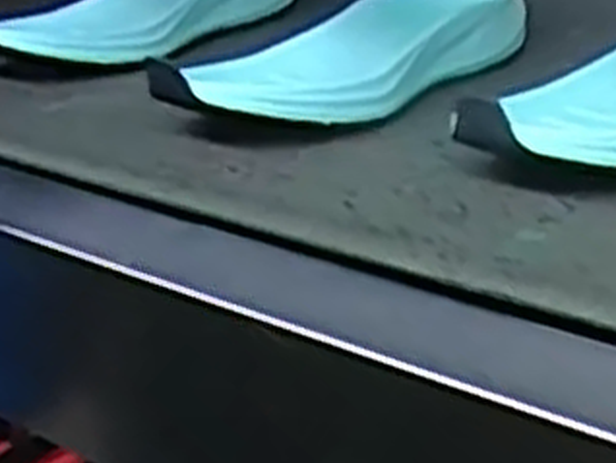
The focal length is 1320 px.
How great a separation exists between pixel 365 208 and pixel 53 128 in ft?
0.58

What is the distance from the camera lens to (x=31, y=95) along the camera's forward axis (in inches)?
26.39

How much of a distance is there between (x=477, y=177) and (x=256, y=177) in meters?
0.09

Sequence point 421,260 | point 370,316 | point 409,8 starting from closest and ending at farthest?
point 370,316 → point 421,260 → point 409,8

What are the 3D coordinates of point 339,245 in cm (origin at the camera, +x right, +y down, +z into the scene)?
(1.1, 0.5, 46.2)

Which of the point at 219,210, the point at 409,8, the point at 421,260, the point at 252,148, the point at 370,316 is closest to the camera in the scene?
the point at 370,316

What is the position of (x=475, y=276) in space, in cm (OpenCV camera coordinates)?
(5.5, 1.5, 43.2)

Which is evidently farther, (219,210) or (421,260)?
(219,210)

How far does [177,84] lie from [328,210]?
11.3cm

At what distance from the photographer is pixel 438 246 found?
0.46 meters

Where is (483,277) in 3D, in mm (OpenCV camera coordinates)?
(57, 15, 430)

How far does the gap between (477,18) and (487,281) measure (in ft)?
0.82

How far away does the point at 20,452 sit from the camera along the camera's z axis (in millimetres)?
1275

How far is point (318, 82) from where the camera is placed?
0.60 m

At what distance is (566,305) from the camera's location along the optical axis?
401 millimetres

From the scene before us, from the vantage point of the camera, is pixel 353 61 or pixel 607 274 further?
pixel 353 61

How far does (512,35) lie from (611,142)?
0.618 feet

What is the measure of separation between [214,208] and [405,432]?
20.3 centimetres

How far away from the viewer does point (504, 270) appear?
433mm

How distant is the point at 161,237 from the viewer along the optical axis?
482 mm

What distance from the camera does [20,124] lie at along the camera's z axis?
0.61m

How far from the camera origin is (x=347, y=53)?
2.027ft

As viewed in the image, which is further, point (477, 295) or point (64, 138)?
point (64, 138)
